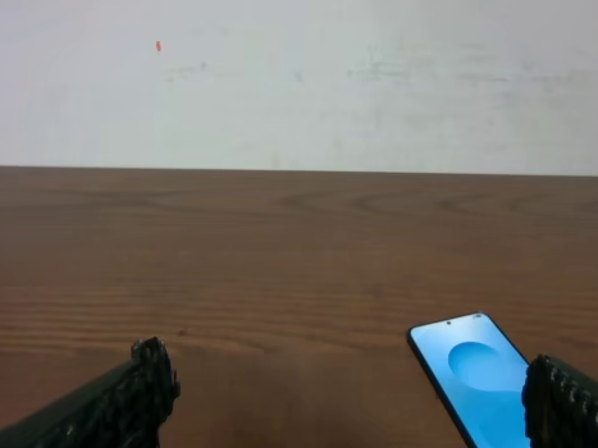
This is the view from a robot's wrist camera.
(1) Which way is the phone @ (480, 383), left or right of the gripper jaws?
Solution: right
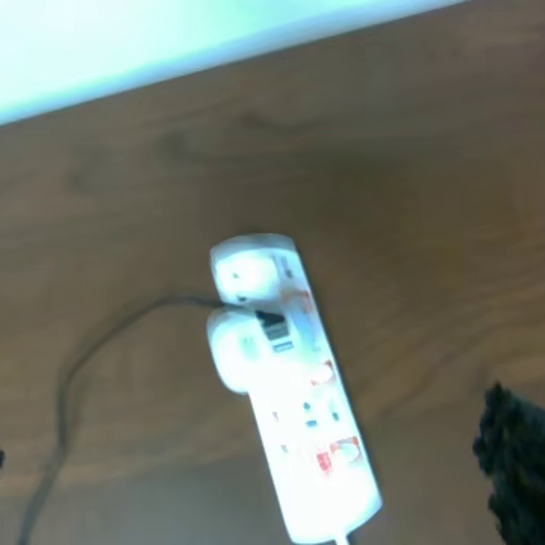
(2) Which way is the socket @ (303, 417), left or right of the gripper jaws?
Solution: right
